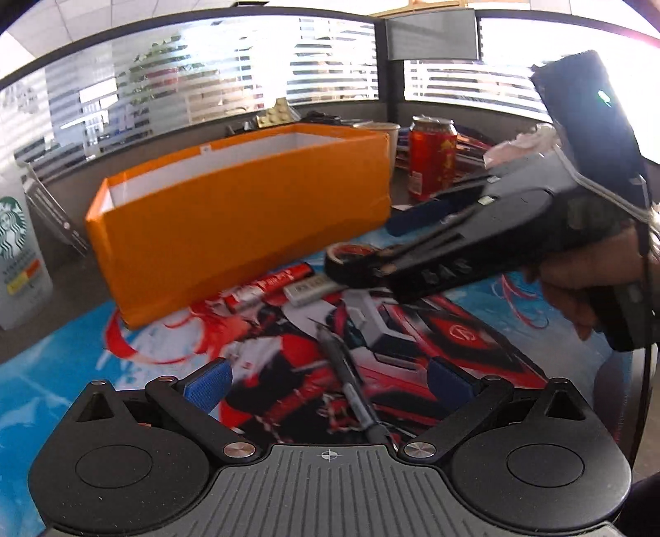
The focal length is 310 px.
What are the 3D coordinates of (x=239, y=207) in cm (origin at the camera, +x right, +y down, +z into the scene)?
(-7.1, -6.0, 22.6)

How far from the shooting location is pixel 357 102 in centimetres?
59.5

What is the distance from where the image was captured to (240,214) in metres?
0.23

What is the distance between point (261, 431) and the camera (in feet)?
0.49

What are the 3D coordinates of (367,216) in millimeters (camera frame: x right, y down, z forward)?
(38, -70, 311)

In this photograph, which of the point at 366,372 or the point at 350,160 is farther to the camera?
the point at 350,160

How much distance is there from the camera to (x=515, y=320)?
202 millimetres

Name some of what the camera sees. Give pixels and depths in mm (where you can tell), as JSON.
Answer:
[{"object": "tape roll", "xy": [351, 264]}, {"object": "black pen", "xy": [351, 384], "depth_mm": 165}]

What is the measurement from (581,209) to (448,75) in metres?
0.58

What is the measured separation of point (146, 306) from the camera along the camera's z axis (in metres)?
0.22

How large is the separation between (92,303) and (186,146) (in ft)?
1.03

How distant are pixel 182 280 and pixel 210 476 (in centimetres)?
20.4

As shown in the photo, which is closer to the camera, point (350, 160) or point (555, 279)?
point (555, 279)

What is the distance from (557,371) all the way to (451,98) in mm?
583

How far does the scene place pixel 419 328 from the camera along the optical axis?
207 millimetres

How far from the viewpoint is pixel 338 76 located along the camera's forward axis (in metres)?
0.55

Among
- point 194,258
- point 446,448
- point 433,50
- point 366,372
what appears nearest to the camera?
point 446,448

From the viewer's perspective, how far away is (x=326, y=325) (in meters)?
0.22
